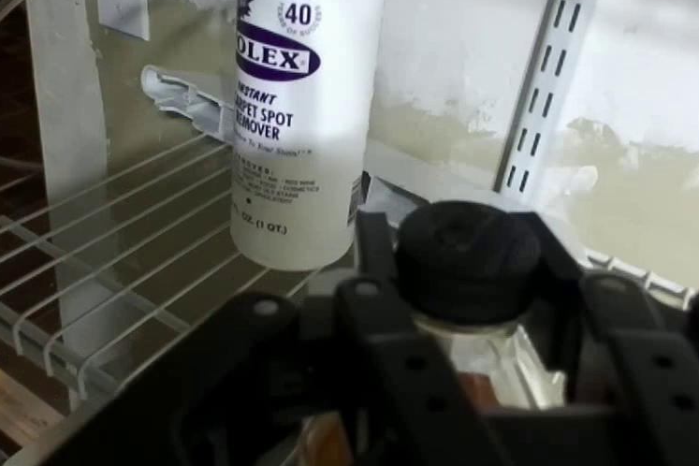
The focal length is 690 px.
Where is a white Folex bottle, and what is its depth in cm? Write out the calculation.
Location: (310, 82)
Endpoints: (236, 47), (376, 53)
Apparent size = sqrt((376 - 236)^2 + (53 - 47)^2) = 140 px
True size ≈ 7.5 cm
Depth = focal length * true size / apparent size = 690 * 7.5 / 140 = 37.0 cm
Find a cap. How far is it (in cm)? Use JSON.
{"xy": [469, 269], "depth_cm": 14.2}
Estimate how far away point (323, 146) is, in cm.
38.0
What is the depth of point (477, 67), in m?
0.521
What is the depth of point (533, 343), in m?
0.145
